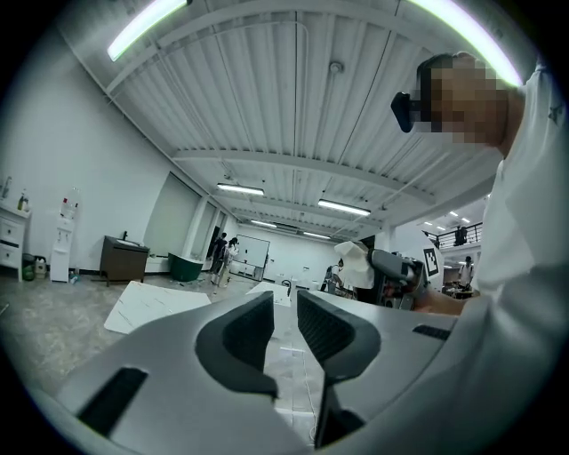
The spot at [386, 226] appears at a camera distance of 3420 mm.
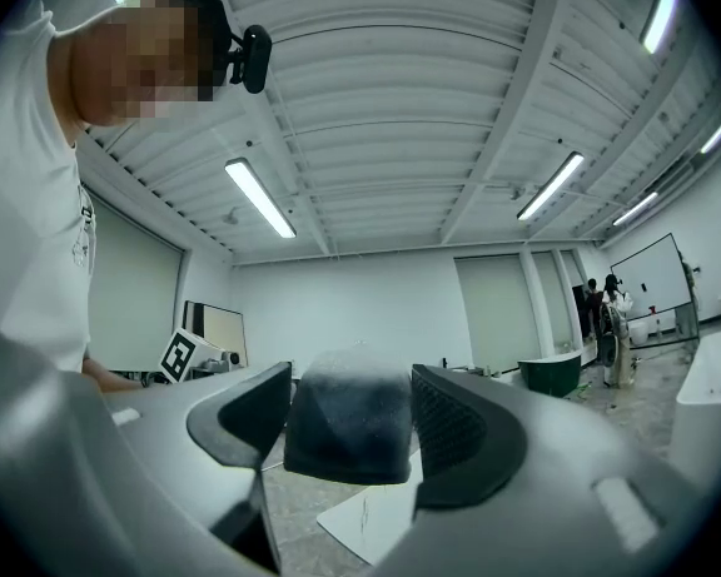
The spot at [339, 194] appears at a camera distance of 2102 mm.
